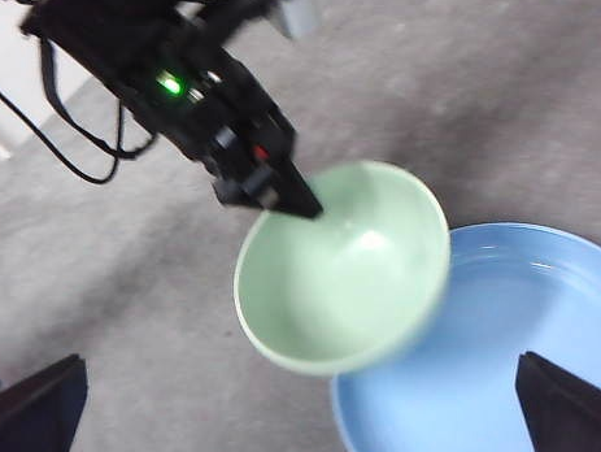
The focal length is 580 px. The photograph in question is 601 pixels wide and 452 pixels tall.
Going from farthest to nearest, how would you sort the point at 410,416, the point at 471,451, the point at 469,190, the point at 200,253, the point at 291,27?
the point at 200,253
the point at 469,190
the point at 410,416
the point at 471,451
the point at 291,27

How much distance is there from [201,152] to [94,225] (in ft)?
1.08

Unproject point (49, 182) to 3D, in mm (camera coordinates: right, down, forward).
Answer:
(-297, -52, 698)

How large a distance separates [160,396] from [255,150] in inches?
9.08

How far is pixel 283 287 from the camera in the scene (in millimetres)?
402

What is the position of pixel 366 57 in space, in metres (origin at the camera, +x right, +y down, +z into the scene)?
(0.068, -0.172, 0.602)

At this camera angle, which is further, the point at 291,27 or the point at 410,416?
the point at 410,416

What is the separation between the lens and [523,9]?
553 mm

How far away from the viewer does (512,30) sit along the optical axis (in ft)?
1.78

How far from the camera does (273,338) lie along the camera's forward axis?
0.37 m

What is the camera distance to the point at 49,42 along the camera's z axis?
0.998ft

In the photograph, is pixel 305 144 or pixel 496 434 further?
pixel 305 144

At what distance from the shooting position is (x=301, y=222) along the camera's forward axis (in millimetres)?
409

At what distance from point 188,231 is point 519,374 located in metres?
0.46

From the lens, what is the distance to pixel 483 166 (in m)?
0.47

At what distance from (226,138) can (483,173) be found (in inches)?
8.96

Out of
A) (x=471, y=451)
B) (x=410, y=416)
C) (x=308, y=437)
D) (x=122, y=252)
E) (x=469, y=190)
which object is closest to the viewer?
(x=471, y=451)

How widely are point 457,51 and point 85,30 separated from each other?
1.226 feet

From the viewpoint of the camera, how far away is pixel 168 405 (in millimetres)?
453

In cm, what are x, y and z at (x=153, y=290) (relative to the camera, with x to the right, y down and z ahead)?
(-13.3, 5.8, 53.1)

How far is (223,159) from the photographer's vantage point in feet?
1.11

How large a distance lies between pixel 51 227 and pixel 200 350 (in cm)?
27.7

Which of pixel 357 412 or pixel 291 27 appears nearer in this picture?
pixel 291 27
